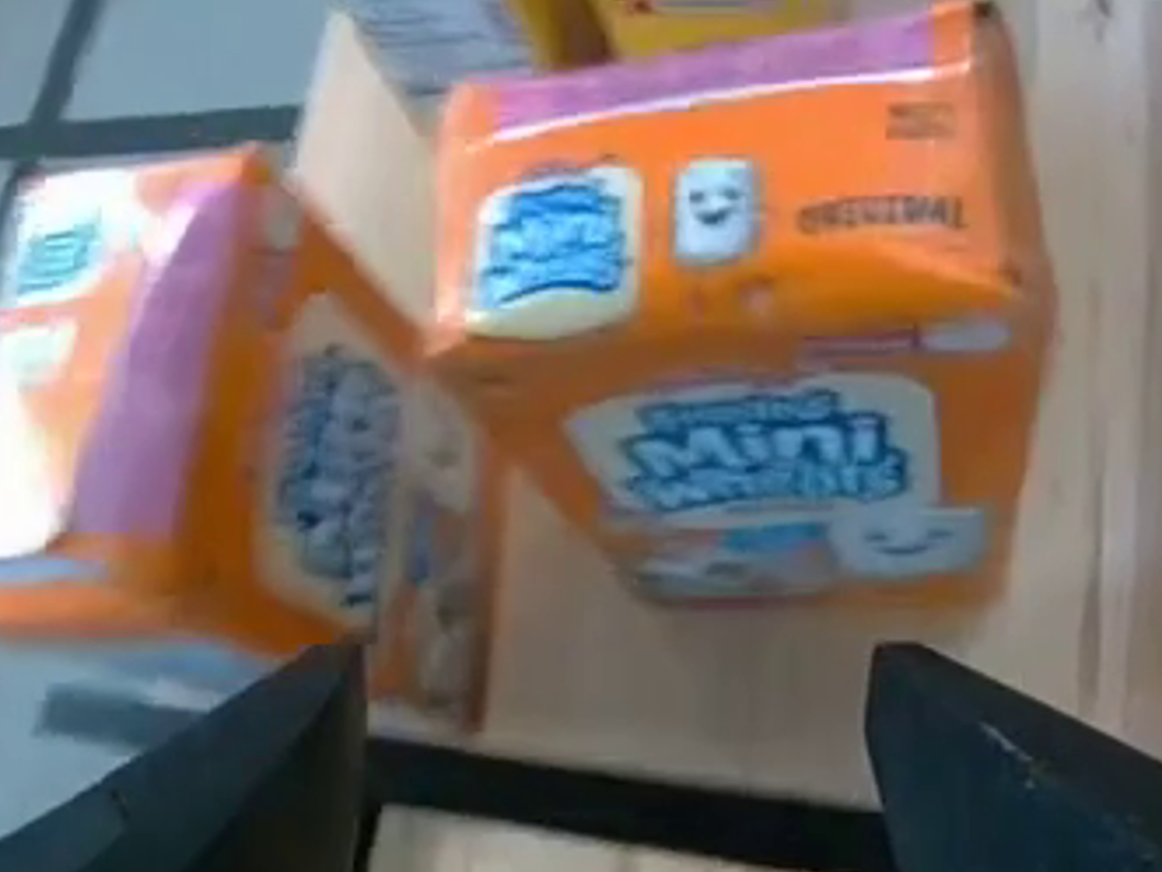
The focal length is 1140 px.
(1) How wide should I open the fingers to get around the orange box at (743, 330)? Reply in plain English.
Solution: It measures about 73 mm.
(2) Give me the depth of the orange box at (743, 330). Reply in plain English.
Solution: Its depth is about 132 mm.
